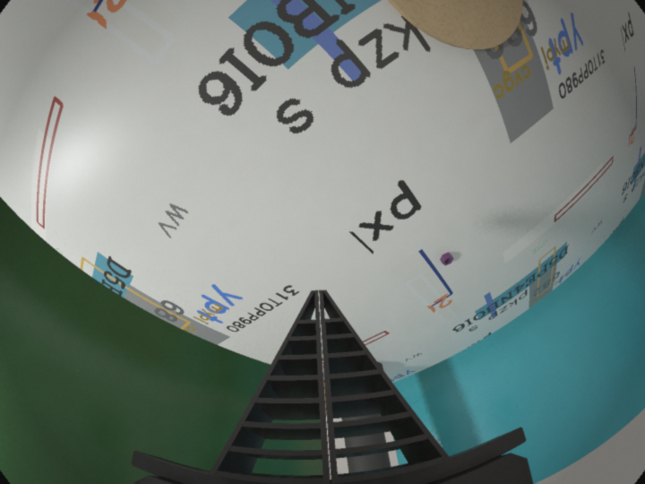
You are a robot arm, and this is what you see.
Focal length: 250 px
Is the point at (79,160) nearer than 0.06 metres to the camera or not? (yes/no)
no
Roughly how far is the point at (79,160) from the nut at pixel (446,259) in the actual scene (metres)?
0.277 metres
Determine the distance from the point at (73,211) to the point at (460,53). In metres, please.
0.275 metres
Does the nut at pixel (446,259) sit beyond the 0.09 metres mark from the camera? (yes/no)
yes
